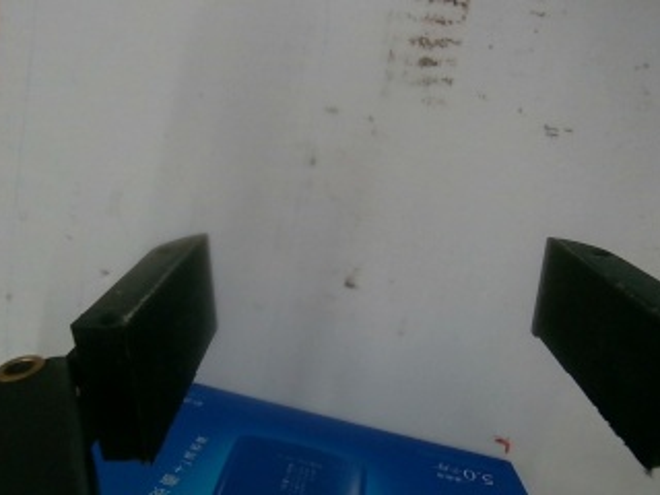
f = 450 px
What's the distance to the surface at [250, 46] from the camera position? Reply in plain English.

Its depth is about 26.3cm.

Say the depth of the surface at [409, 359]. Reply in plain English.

The surface at [409, 359] sits about 27.3cm away.

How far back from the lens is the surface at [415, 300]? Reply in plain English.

It's roughly 26.9cm from the lens.

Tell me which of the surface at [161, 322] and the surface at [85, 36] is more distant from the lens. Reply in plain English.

The more distant is the surface at [85, 36].

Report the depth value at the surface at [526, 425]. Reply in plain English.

I'd say 27.1cm.

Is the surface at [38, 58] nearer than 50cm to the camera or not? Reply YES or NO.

YES

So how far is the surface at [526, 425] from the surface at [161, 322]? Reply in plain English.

26.2cm or so.

